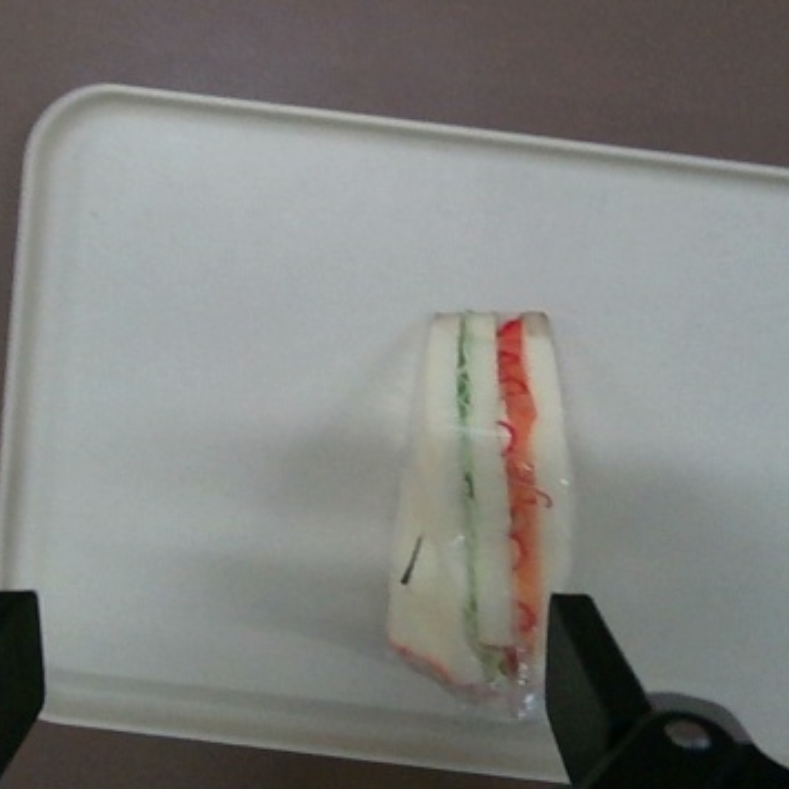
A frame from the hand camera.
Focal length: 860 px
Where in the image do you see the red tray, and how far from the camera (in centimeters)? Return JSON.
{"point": null, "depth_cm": null}
How far does the tray at [205, 342] sit to either side of the jaws? Use centimeters. Return JSON. Count left as positive.
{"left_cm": 5}
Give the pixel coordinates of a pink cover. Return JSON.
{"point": null}
Where in the image do you see the sandwich, and how far from the camera (in centimeters)? Return JSON.
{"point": [488, 497], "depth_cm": 31}
